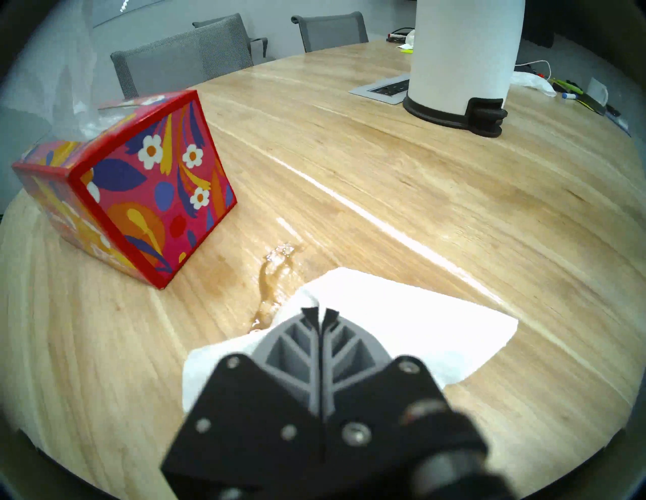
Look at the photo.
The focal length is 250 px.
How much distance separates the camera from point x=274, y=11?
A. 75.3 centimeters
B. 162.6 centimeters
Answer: B
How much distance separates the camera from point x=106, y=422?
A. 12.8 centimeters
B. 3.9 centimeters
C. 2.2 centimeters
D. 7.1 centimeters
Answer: A
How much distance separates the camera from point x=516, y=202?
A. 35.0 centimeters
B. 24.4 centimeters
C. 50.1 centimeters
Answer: B
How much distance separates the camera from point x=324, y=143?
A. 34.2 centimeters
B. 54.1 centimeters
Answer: A
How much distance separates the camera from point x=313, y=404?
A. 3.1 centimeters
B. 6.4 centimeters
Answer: B
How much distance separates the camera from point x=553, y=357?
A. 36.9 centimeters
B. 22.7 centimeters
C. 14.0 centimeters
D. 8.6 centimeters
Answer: C
